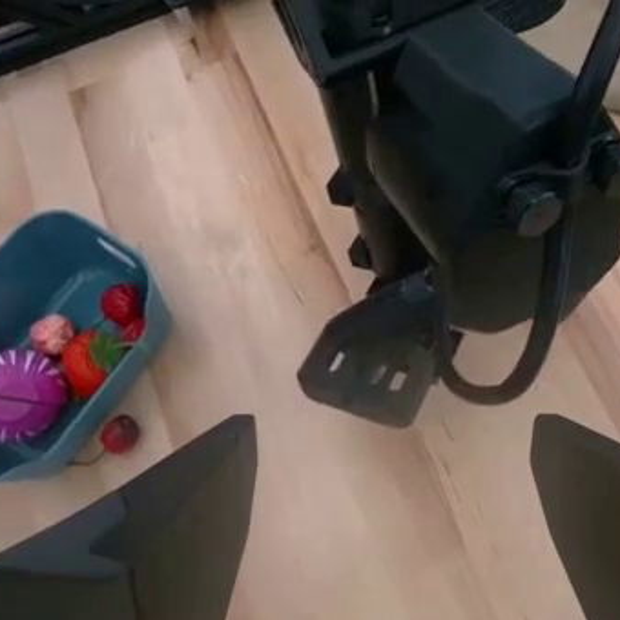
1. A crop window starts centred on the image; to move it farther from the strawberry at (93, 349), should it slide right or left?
right
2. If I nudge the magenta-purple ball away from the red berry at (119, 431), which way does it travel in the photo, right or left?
left
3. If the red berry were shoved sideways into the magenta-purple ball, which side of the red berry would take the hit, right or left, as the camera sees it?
left
